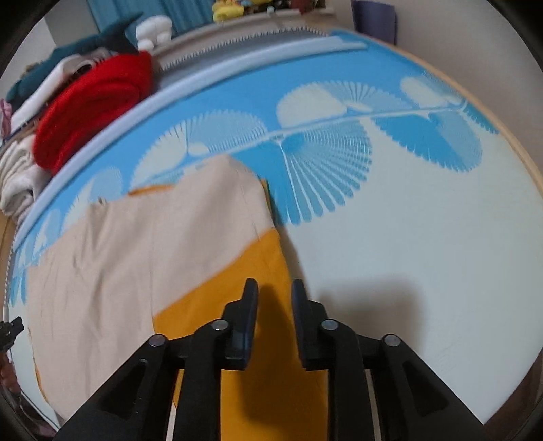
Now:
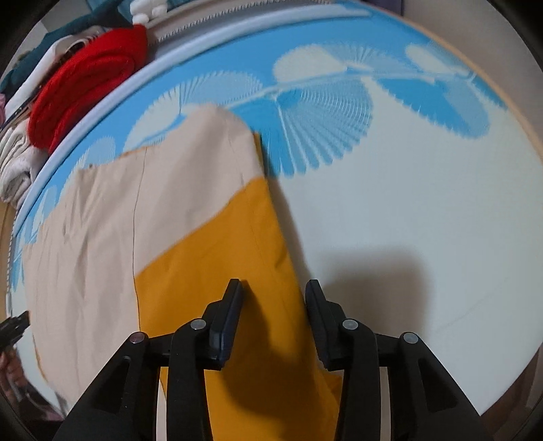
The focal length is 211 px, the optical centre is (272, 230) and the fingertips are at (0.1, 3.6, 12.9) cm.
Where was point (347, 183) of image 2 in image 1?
[349, 228]
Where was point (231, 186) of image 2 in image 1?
[245, 236]
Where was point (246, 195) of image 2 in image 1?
[260, 246]
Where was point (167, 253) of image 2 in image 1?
[185, 297]
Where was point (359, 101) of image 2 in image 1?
[359, 145]
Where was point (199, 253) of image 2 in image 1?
[218, 300]
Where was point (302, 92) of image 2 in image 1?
[305, 136]
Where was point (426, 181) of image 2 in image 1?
[420, 221]
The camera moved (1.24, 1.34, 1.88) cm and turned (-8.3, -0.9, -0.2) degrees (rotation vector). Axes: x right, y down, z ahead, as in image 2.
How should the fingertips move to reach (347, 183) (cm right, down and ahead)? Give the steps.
Same point in image 1: (349, 228)
Lens distortion: too large to triangulate
Depth ≈ 18.9 cm
Right of the camera ≈ 7.2 cm
Down from the camera ≈ -4.5 cm
From the fingertips = (right, down, depth) - fingertips = (7.2, -4.5, 18.9) - (0.1, 3.6, 12.9) = (7.1, -8.1, 6.0) cm
Would the fingertips close on that exact spot? no
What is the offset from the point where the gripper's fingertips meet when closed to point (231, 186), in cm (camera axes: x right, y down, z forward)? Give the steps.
Same point in image 1: (245, 236)
Lens distortion: too large to triangulate
Depth ≈ 16.6 cm
Right of the camera ≈ -3.3 cm
Down from the camera ≈ -3.6 cm
From the fingertips = (right, down, depth) - fingertips = (-3.3, -3.6, 16.6) - (0.1, 3.6, 12.9) = (-3.4, -7.2, 3.7) cm
Would the fingertips close on that exact spot? no
